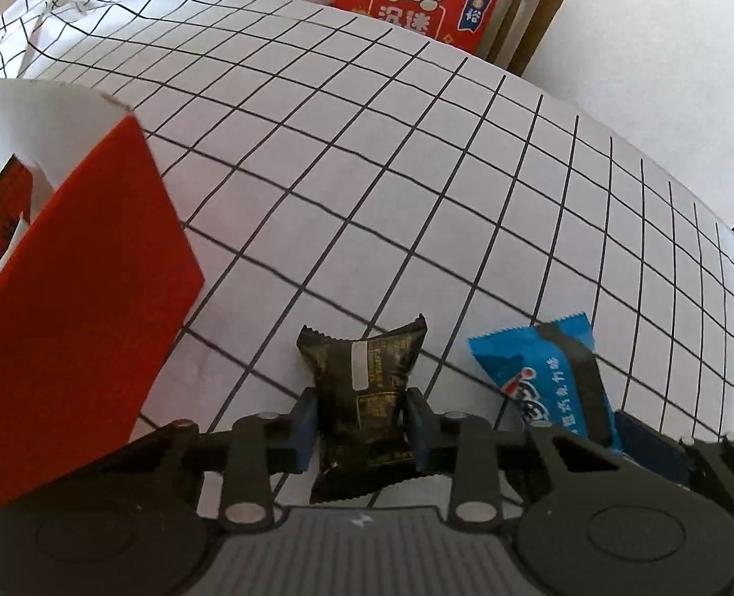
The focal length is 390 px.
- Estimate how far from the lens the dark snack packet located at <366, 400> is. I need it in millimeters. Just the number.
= 128
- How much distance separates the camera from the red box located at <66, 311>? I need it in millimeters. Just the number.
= 90
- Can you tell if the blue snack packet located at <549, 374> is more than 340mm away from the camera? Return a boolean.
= false
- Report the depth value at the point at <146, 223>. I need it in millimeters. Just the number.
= 116
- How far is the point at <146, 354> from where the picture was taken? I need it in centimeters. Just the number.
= 14.7
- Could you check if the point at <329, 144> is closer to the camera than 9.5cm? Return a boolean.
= false
